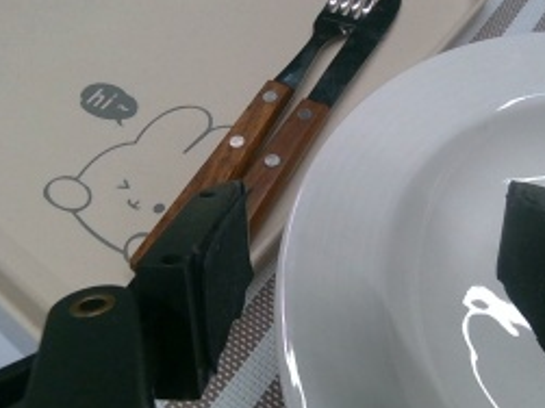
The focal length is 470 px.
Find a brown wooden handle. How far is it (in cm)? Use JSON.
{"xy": [272, 168], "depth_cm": 17.6}
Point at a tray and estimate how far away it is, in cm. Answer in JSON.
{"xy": [81, 57], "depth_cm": 22.9}
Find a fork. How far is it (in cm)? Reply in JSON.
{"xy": [350, 3], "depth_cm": 24.5}
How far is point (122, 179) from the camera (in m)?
0.188
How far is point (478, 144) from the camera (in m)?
0.167
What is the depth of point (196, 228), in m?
0.079
